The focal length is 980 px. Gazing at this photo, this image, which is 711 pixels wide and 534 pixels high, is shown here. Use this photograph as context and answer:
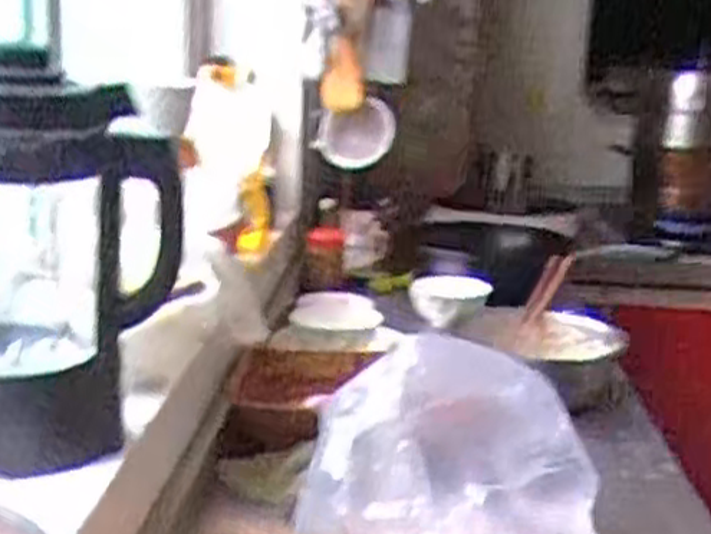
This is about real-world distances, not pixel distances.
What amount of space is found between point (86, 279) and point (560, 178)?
184.2 cm

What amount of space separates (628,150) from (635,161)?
12.1 cm

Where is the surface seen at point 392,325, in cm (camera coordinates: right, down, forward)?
(5.3, 8.2, 138.2)

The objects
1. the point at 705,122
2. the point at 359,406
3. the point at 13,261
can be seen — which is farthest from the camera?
the point at 705,122

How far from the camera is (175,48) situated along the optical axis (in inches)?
64.57

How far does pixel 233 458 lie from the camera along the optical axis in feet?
3.217

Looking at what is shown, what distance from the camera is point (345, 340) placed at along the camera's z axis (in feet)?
4.149

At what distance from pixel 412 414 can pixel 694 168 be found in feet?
6.139

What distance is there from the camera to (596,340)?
138.6 centimetres

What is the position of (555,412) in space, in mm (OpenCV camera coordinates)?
(178, 130, 876)

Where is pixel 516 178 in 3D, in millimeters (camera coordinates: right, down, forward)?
(415, -228, 2547)

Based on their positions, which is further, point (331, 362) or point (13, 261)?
point (331, 362)

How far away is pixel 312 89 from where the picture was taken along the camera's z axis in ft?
5.347

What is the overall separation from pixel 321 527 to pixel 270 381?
0.404 m

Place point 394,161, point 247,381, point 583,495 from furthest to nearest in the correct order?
1. point 394,161
2. point 247,381
3. point 583,495

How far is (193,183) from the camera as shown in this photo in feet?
3.594

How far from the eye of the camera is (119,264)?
2.485 ft

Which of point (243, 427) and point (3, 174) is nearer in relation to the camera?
point (3, 174)

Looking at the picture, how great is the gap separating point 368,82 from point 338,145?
0.413 ft

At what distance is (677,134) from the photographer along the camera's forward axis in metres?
2.280

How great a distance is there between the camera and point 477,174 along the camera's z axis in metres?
2.495

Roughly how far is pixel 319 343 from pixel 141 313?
0.493 meters

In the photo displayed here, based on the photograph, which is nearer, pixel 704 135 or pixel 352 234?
pixel 352 234
